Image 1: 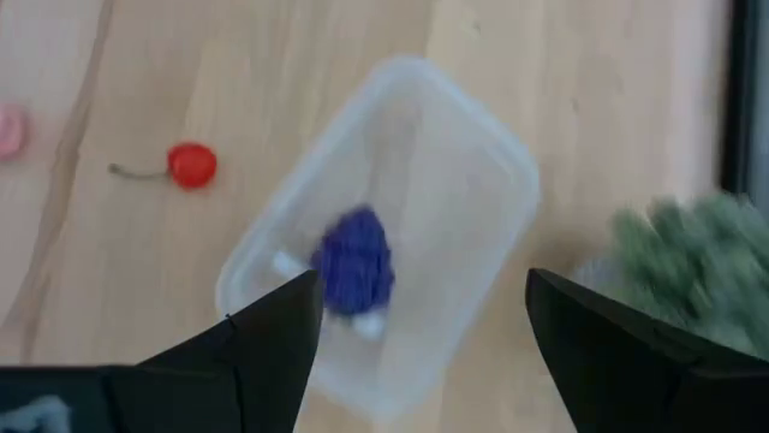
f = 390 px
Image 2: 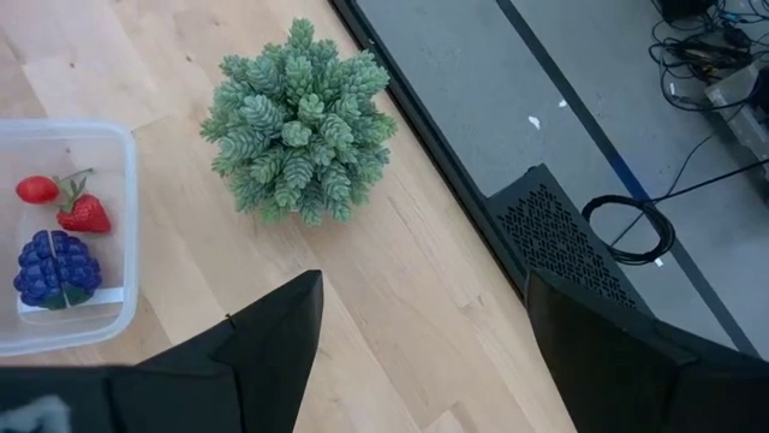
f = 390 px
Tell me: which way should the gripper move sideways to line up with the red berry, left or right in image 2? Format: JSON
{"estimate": "left"}

